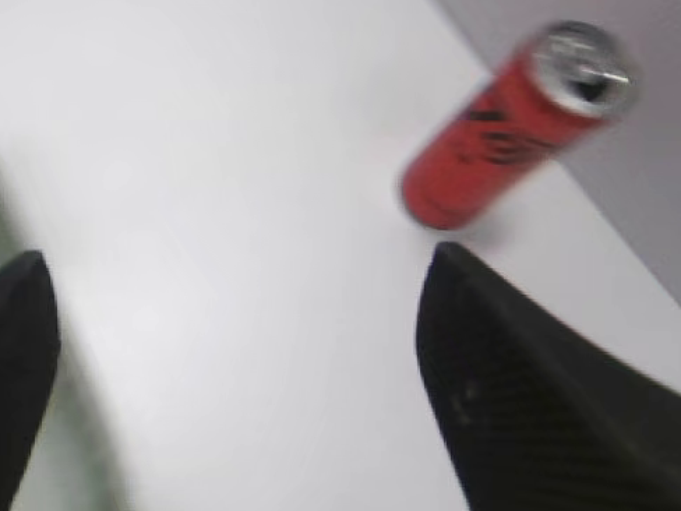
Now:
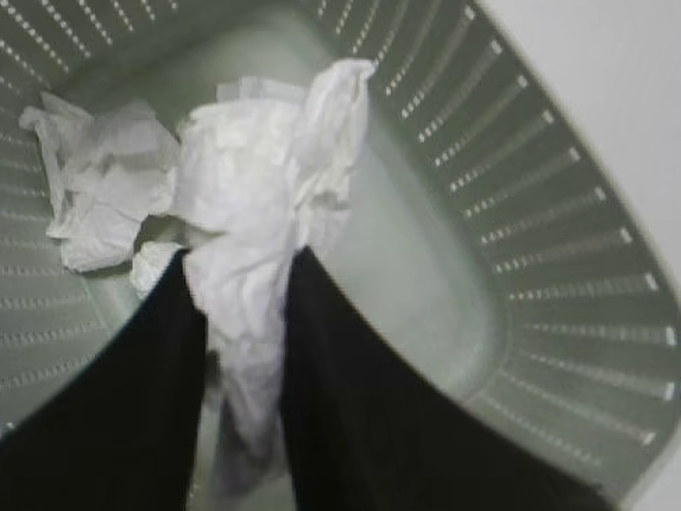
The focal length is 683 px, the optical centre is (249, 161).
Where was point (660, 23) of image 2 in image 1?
[289, 268]
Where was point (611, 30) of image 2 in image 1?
[250, 274]
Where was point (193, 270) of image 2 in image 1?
moved
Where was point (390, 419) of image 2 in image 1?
on the gripper
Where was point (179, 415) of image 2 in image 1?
on the gripper
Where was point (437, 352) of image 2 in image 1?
out of view
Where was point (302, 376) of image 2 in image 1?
on the gripper
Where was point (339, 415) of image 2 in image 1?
on the gripper
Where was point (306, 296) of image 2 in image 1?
on the gripper
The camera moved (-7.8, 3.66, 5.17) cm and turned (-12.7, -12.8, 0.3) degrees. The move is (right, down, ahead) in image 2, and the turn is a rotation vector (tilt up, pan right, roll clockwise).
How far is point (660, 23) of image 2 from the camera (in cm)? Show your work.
Match in image 1: (289, 268)
Lens distortion: small
Without the rotation = (289, 268) rotated by (12.7, 12.8, -0.3) degrees = (446, 116)
Shift in x = 446 - 660 = -214 px
Pixels from centre = 446 - 249 = 197 px
Depth = (focal length * move right - pixels from centre * move ahead) / shift = (683 * (-7.8) - 197 * 5.17) / (-214) = (-5327.4 - 1018.49) / (-214) = -6345.89 / (-214) = 29.7 cm
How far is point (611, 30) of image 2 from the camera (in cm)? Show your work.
Match in image 1: (250, 274)
Lens distortion: small
Without the rotation = (250, 274) rotated by (12.7, 12.8, -0.3) degrees = (405, 121)
Shift in x = 405 - 611 = -206 px
Pixels from centre = 405 - 249 = 156 px
Depth = (focal length * move right - pixels from centre * move ahead) / shift = (683 * (-7.8) - 156 * 5.17) / (-206) = (-5327.4 - 806.52) / (-206) = -6133.92 / (-206) = 29.8 cm
